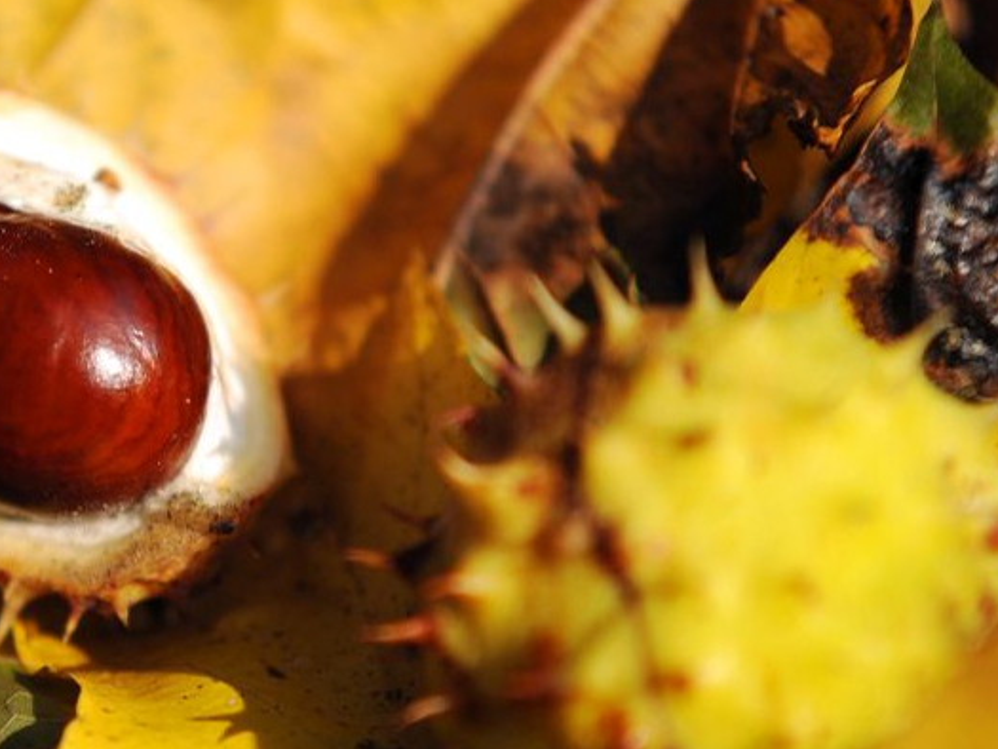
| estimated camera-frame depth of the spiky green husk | 184 millimetres |
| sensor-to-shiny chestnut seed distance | 223 millimetres |
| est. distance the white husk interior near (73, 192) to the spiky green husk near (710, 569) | 84 millimetres |
